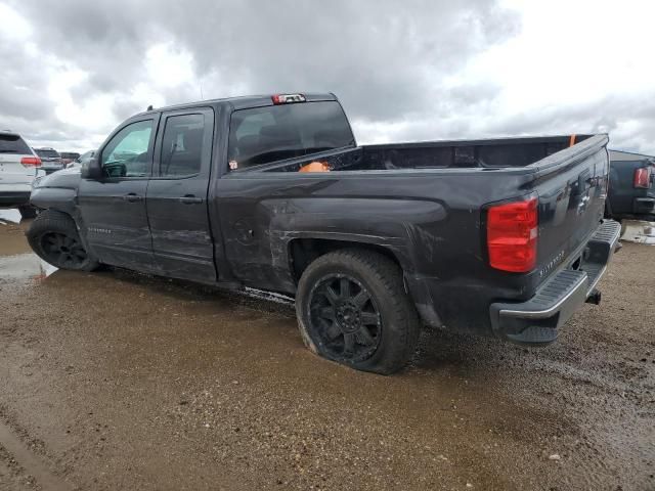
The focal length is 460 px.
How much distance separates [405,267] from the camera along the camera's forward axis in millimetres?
2668

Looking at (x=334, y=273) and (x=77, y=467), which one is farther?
(x=334, y=273)

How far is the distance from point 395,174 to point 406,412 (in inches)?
53.0

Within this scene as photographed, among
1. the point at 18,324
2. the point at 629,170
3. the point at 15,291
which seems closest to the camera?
the point at 18,324

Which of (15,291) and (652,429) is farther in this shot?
(15,291)

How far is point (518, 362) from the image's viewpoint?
325 centimetres

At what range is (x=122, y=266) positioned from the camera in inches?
187

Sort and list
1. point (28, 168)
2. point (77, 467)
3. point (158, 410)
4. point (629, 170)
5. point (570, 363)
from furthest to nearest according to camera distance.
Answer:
point (28, 168), point (629, 170), point (570, 363), point (158, 410), point (77, 467)

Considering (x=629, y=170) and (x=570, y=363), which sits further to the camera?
(x=629, y=170)

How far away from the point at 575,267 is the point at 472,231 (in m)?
1.44

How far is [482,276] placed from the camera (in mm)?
2430

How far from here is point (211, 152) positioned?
3.64 metres

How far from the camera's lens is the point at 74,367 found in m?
3.17

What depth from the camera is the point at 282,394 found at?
2.80m

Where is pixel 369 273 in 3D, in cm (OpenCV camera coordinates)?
(26, 17, 279)

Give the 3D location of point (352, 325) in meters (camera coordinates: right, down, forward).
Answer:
(0.16, 0.52, 2.99)

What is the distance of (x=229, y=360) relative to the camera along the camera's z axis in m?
3.25

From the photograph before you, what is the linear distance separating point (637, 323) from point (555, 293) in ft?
6.77

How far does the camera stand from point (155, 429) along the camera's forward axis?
2.47 meters

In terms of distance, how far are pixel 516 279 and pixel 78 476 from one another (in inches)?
90.0

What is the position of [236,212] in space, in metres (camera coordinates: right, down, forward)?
(-0.67, -0.25, 3.43)

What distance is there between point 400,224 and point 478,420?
1167 millimetres

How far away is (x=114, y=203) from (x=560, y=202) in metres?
3.84
